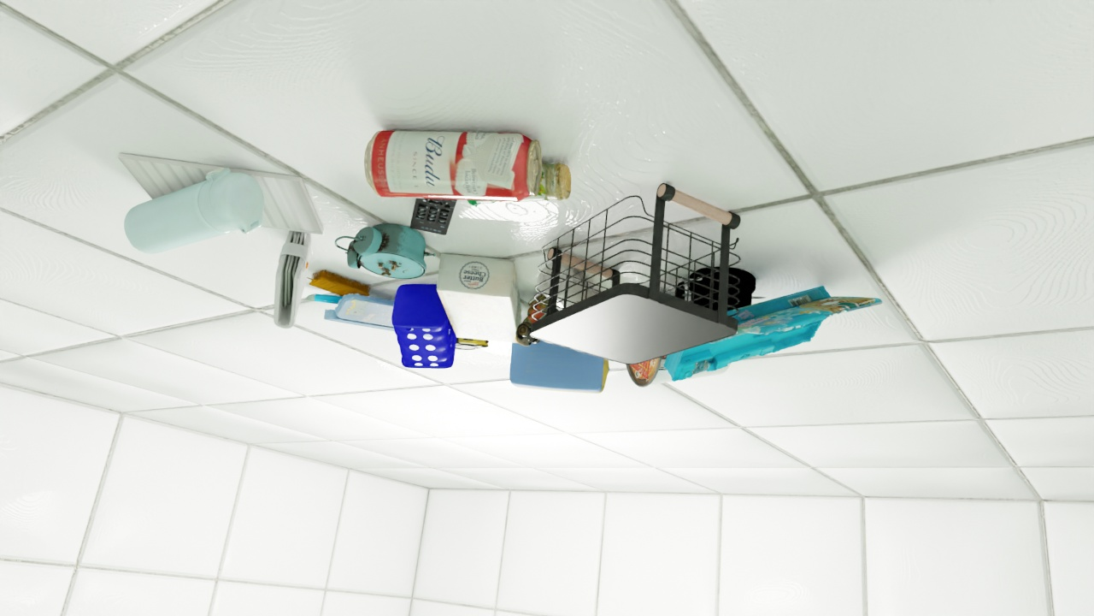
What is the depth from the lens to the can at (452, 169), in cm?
78.2
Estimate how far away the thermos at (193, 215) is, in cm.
94.1
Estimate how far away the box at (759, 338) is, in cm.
99.1
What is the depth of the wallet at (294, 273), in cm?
108.0
